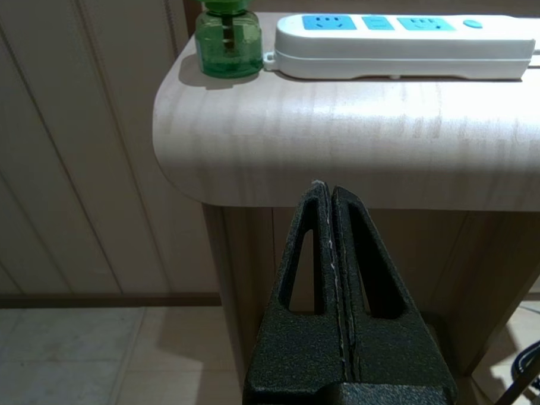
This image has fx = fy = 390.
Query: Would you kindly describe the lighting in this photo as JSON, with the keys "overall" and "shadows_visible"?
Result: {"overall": "dim and uneven", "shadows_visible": true}
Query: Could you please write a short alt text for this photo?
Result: A closed black gripper points towards a pale wooden surface holding a white power strip and a small green bottle.
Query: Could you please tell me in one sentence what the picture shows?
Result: The picture shows a black gripper in front of a rounded, light wood-grain surface, on which a green translucent container sits beside a white power strip with blue panels.
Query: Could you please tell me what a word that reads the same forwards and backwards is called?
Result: A palindrome.
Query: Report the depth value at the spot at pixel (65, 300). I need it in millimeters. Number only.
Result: 1067
